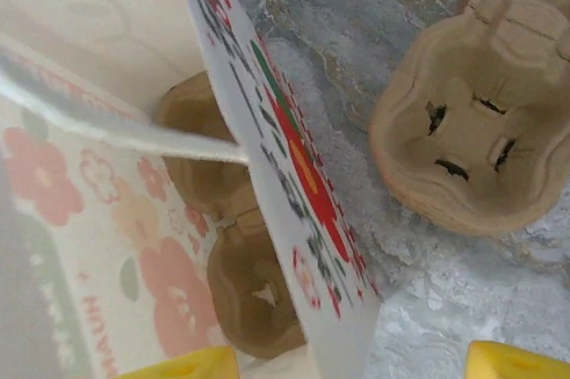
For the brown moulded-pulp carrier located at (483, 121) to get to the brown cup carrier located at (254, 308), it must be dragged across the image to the left.
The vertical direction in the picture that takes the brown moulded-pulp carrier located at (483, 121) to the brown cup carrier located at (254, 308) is down.
